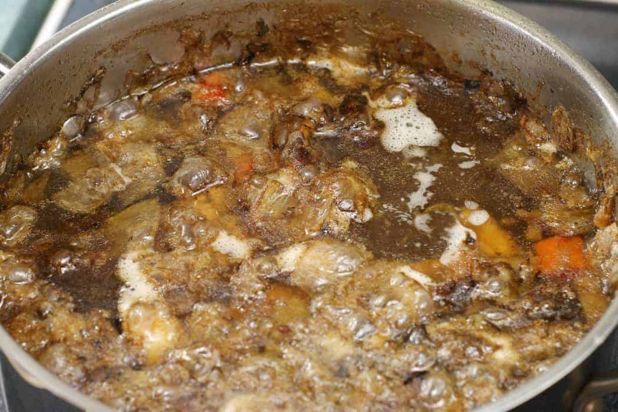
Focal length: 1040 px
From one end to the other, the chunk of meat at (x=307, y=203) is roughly 6 centimetres.
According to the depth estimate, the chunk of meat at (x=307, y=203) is 49 centimetres from the camera.
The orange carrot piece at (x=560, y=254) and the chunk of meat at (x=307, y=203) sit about 12 centimetres from each other.
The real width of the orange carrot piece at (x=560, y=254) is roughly 2 centimetres.
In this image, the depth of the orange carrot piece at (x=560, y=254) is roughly 47 centimetres.
